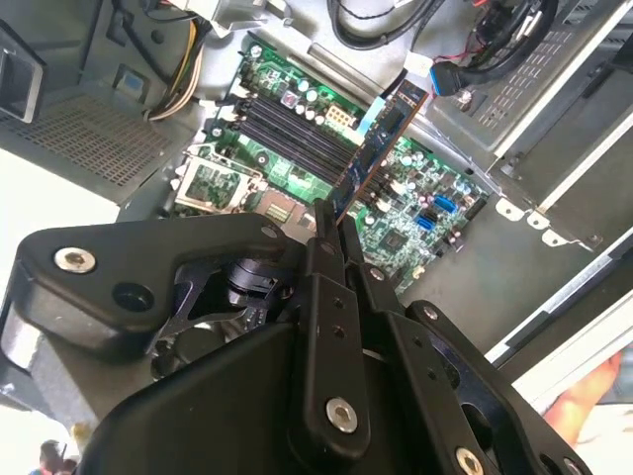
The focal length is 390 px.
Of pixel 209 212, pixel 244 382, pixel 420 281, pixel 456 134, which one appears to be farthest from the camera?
pixel 420 281

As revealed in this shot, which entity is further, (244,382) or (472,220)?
(472,220)

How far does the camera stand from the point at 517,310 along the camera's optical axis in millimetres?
273

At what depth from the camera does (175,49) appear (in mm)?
304

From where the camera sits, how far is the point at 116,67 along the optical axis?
31.1 centimetres

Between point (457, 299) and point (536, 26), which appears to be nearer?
point (536, 26)

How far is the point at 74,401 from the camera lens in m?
0.061

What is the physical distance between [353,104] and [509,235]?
164 mm

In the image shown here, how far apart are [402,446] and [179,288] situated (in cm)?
5.7

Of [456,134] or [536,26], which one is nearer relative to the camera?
[536,26]

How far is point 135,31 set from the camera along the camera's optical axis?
298mm

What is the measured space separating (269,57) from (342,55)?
59mm

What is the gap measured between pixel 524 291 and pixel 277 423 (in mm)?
262

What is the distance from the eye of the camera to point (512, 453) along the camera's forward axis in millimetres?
80

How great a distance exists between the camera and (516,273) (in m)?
0.290

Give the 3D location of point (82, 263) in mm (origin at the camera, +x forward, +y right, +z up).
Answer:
(70, -42, -5)

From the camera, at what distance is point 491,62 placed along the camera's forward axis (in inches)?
10.10

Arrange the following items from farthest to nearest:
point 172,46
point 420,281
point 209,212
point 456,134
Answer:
point 420,281, point 209,212, point 172,46, point 456,134

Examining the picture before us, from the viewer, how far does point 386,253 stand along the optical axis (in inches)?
15.19

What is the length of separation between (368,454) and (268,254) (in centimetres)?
5.8

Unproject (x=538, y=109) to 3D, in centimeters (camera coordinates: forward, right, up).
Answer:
(19.4, 11.1, 6.4)

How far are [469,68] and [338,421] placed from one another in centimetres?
25.6

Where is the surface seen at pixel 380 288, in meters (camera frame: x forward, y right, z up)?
(0.116, 0.019, -0.015)
